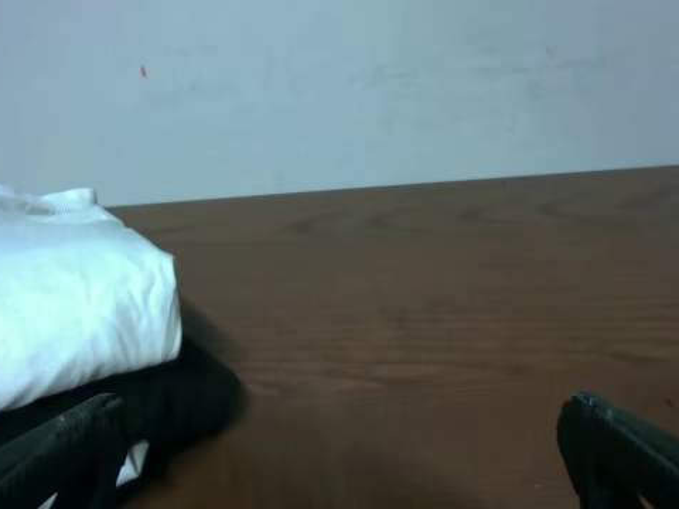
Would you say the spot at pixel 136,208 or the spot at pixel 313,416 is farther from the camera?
Out of the spot at pixel 136,208 and the spot at pixel 313,416, the one further from the camera is the spot at pixel 136,208.
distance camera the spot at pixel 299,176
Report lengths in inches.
In this image, the depth of the spot at pixel 299,176 is roughly 23.7 inches.
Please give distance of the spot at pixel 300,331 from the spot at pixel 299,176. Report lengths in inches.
The straight-line distance between the spot at pixel 300,331 and the spot at pixel 299,176 is 11.0 inches.
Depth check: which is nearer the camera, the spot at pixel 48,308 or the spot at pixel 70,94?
Out of the spot at pixel 48,308 and the spot at pixel 70,94, closest to the camera is the spot at pixel 48,308.
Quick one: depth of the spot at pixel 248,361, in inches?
The distance from the camera to the spot at pixel 248,361 comes out to 13.9 inches.
